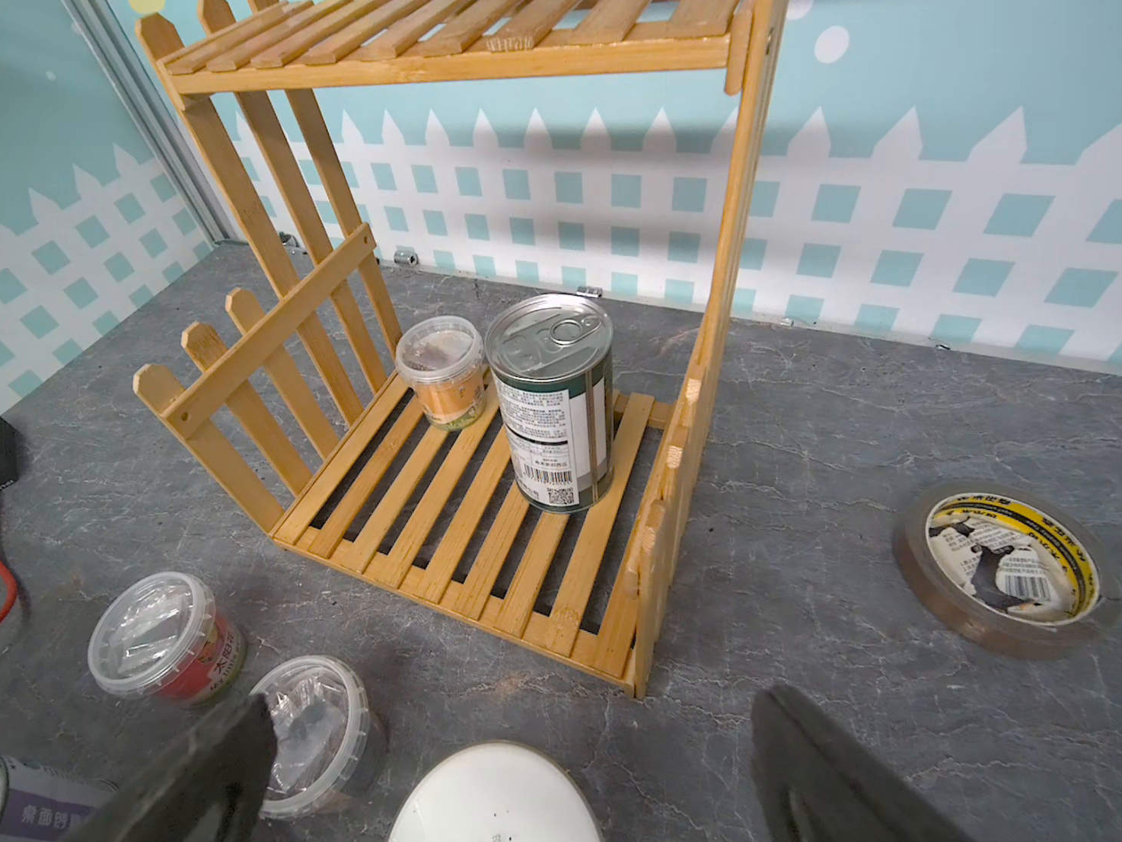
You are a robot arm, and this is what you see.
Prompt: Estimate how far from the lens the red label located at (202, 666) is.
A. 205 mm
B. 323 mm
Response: B

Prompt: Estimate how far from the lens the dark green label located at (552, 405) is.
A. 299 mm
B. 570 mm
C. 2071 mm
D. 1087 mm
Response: A

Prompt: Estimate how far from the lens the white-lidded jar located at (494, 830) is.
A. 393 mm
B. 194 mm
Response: B

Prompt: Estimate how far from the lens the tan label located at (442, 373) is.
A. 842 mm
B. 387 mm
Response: B

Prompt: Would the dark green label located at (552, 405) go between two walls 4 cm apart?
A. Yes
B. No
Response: B

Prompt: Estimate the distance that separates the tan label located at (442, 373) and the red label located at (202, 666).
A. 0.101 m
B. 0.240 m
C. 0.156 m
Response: B

